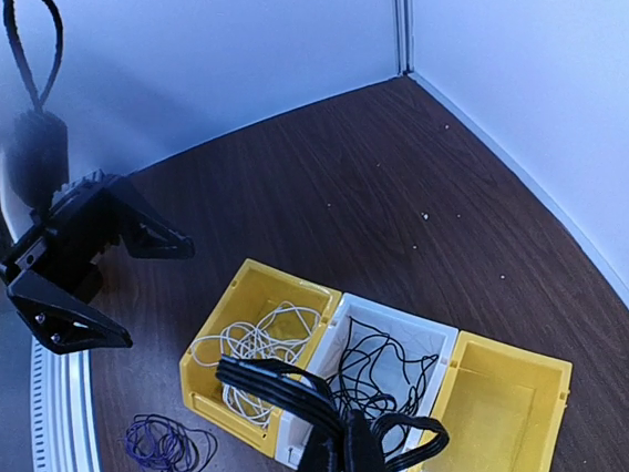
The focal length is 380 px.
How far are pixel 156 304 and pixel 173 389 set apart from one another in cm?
13.2

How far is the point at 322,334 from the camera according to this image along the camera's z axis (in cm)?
35.3

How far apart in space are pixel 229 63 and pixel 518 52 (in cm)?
51.4

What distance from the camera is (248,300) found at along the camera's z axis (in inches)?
16.49

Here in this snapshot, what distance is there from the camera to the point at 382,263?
48.0cm

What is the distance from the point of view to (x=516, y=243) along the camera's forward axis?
1.509 ft

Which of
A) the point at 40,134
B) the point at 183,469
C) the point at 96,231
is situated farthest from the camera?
the point at 183,469

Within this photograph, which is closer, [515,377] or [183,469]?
[515,377]

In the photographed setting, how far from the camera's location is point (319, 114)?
702 millimetres

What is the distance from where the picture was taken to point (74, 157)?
668 millimetres

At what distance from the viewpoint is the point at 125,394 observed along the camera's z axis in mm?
420

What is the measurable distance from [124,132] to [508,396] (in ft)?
2.566

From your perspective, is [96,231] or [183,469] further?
[183,469]

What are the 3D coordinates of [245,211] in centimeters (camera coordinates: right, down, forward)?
(-10.8, -3.8, 57.8)

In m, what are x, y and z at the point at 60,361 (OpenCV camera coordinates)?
(-0.386, 0.191, 0.459)

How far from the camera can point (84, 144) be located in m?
0.658

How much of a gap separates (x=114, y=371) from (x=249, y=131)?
493 mm

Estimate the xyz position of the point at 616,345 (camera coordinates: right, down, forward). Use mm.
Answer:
(368, 138, 344)

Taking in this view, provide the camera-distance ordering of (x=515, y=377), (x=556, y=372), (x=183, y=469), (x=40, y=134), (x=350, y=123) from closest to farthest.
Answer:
(x=40, y=134), (x=556, y=372), (x=515, y=377), (x=183, y=469), (x=350, y=123)

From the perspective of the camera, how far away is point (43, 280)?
0.179 metres

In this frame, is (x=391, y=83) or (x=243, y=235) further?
(x=391, y=83)

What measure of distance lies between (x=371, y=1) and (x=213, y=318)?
663mm

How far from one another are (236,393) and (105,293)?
294mm
